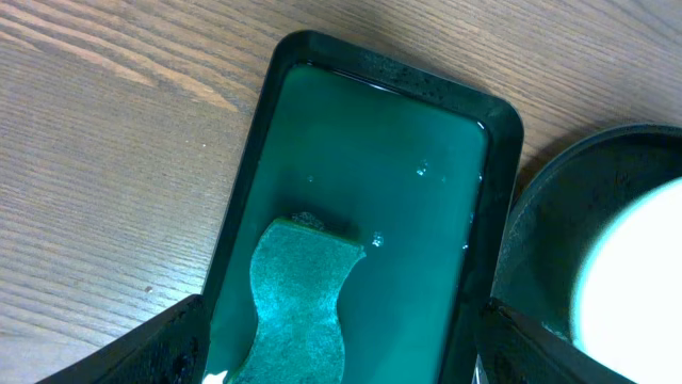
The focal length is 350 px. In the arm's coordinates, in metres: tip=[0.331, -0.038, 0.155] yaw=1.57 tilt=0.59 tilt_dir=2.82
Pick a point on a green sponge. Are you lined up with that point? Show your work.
Green sponge: pixel (304, 260)
Going straight down, the gripper lands at: (298, 263)
Offset right in the picture ≈ 0.004 m
Offset up in the picture ≈ 0.002 m
Picture right, in the arm's axes = (cos(yaw), sin(yaw)) = (cos(1.57), sin(1.57)) = (0.001, 1.000)
Picture up, in the arm's axes = (-sin(yaw), cos(yaw)) = (-1.000, 0.001)
Move = offset right × picture right + offset up × picture up = 0.004 × (0.001, 1.000) + 0.002 × (-1.000, 0.001) = (-0.002, 0.004) m
Goal = tip + move = (0.331, -0.038) + (-0.002, 0.004) = (0.329, -0.034) m
Distance to move = √((-0.002)² + 0.004²) = 0.004 m
Lined up (within 0.02 m)? 0.004 < 0.02, so yes
